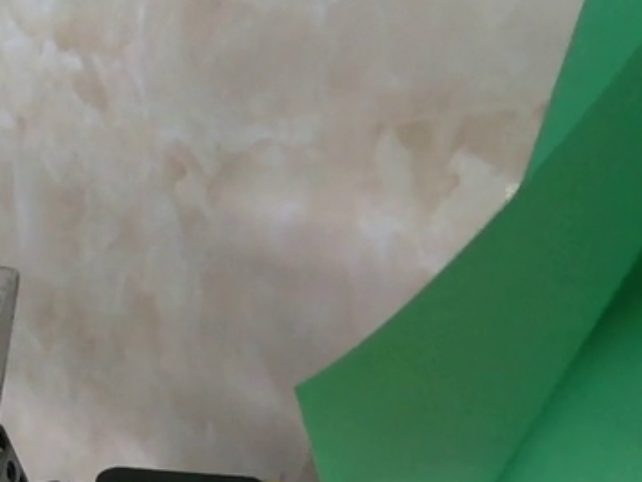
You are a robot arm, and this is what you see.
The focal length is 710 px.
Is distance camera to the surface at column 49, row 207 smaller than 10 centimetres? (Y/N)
N
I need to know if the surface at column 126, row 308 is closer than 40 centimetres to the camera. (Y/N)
Y
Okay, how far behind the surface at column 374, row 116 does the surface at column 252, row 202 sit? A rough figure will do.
Approximately 3 centimetres.
